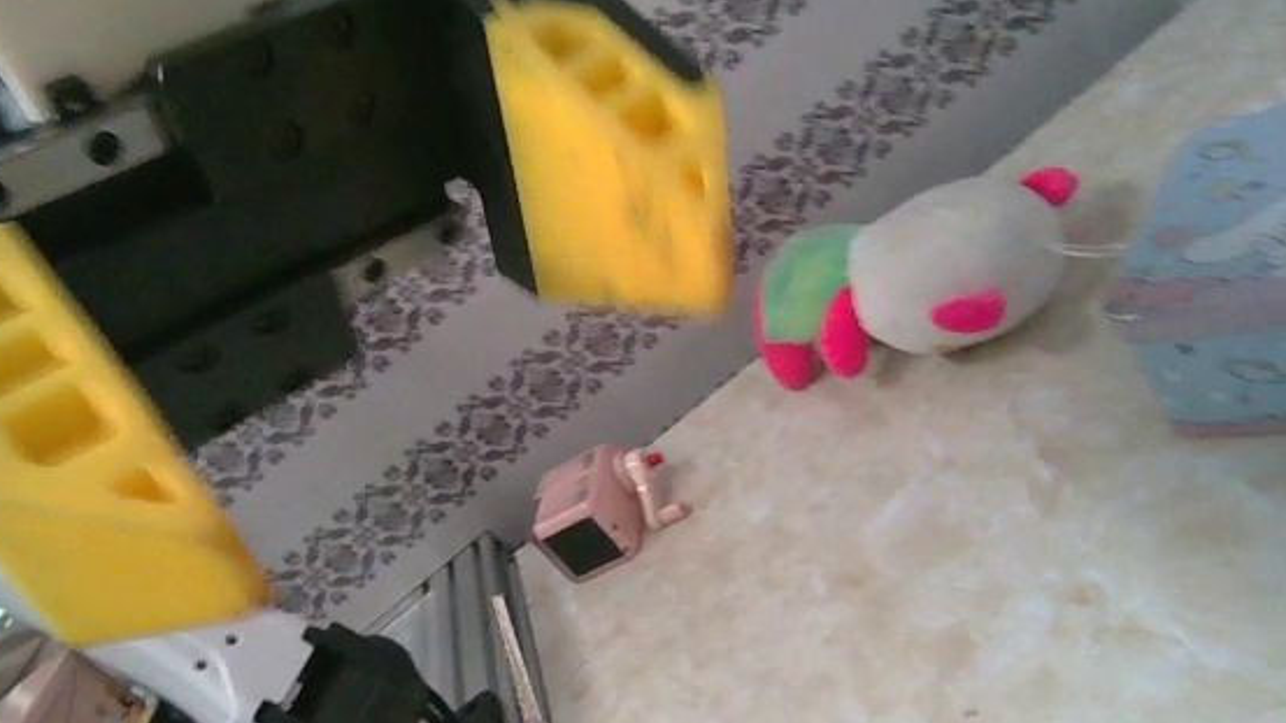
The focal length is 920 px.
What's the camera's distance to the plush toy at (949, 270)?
49.1 cm
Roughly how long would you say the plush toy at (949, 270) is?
18.6 cm
